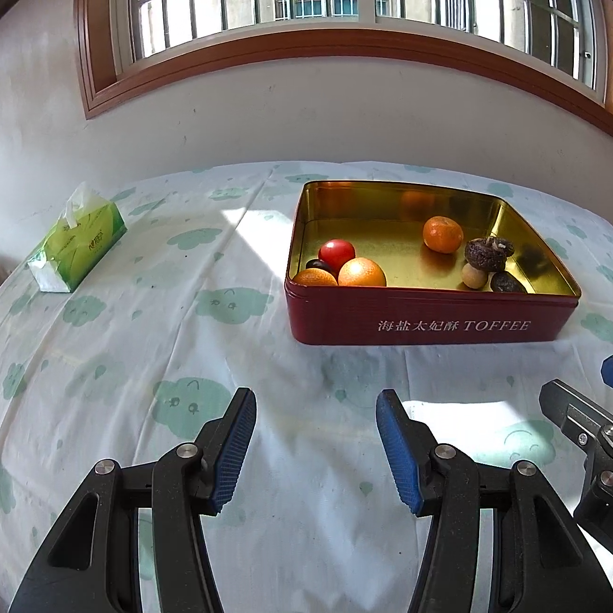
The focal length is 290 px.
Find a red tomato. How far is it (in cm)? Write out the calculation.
Location: (335, 252)
Edge pixels: (326, 263), (348, 241)
Size in pixels = sqrt((348 - 326)^2 + (263 - 241)^2) = 31 px
Physical size: about 2.7 cm
Depth = focal length * physical size / size in pixels = 290 * 2.7 / 31 = 25.3 cm
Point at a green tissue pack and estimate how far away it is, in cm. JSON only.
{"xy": [89, 226], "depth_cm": 27.4}
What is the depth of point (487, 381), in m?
0.172
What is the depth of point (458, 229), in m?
0.253
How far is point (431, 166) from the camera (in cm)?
55.1
